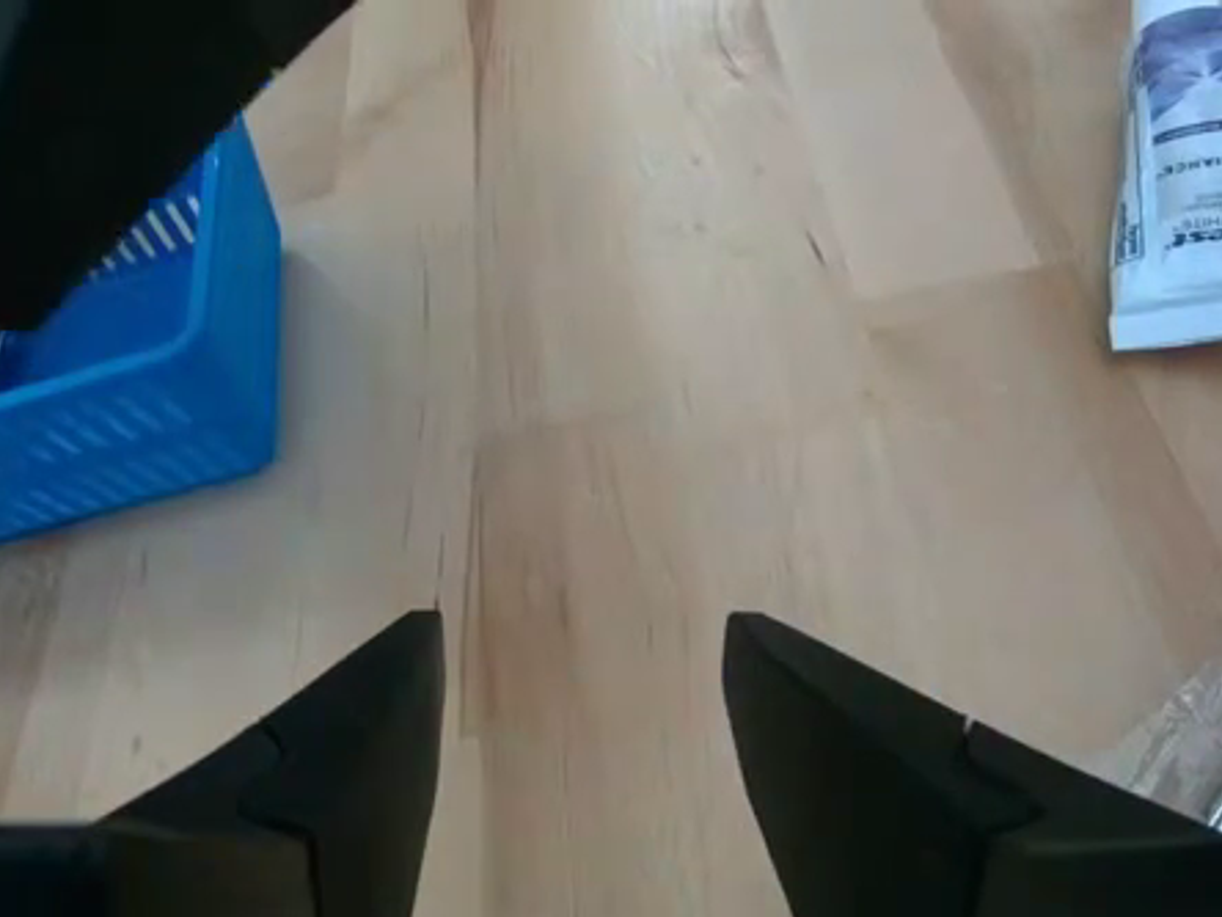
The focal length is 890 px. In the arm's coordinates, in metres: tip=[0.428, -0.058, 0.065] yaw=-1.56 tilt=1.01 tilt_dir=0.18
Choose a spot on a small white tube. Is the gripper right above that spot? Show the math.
Small white tube: pixel (1220, 276)
Spot straight below the gripper: (657, 818)
Gap right in the picture ≈ 0.121 m
Gap up in the picture ≈ 0.089 m
Picture right, in the arm's axes = (cos(yaw), sin(yaw)) = (cos(-1.56), sin(-1.56)) = (0.011, -1.000)
Picture up, in the arm's axes = (-sin(yaw), cos(yaw)) = (1.000, 0.011)
Move = gap right × picture right + gap up × picture up = 0.121 × (0.011, -1.000) + 0.089 × (1.000, 0.011) = (0.090, -0.120) m
Goal = tip + move = (0.428, -0.058) + (0.090, -0.120) = (0.518, -0.178) m
Length of the move = √(0.090² + (-0.120)²) = 0.150 m
Lined up (within 0.02 m)? 0.150 ≥ 0.02, so no
